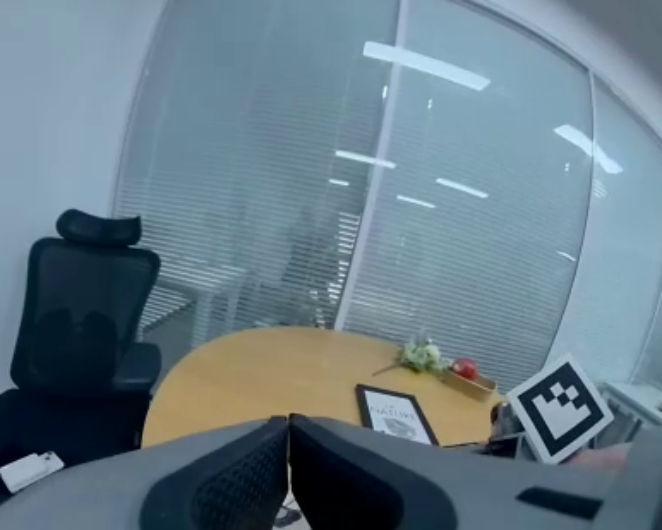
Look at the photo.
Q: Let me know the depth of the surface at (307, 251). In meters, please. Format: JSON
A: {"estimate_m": 0.961}
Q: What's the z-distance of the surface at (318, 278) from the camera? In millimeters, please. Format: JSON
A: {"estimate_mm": 974}
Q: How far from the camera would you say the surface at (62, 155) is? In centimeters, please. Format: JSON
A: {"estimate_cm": 62.8}
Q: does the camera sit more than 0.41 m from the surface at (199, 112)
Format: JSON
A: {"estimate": true}
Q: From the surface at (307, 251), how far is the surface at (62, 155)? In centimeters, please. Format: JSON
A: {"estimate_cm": 103.7}
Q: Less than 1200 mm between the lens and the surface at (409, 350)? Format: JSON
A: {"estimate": true}
